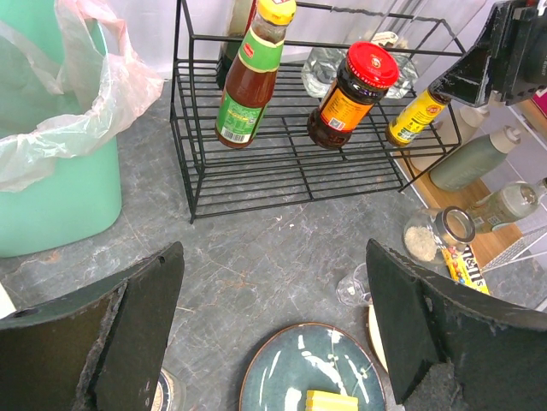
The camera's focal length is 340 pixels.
The camera sees the spot at (x=392, y=193) at a depth of 0.68 m.
A string stretched from the spot at (x=326, y=61) to the spot at (x=130, y=157) would measure 0.34 m.
The distance between the lens and the spot at (x=477, y=70) is 0.37 m.
The spot at (x=130, y=157) has a depth from the camera of 0.54 m.
